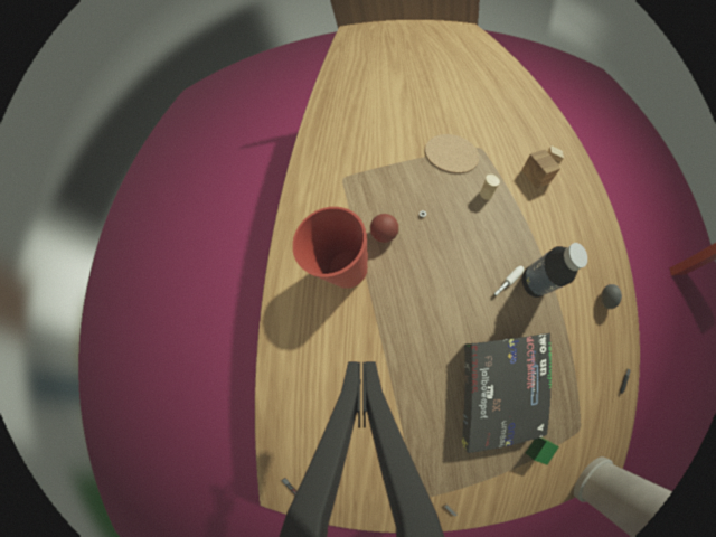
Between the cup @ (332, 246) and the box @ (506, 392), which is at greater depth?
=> The cup.
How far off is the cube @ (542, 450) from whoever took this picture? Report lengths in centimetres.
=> 19.1 centimetres.
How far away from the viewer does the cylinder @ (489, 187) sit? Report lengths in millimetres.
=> 323 millimetres.
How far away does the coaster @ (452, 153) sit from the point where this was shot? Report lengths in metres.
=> 0.388 metres.
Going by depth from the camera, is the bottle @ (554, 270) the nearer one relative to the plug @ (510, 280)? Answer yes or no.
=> Yes.
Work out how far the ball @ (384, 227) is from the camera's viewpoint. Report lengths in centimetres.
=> 32.3 centimetres.
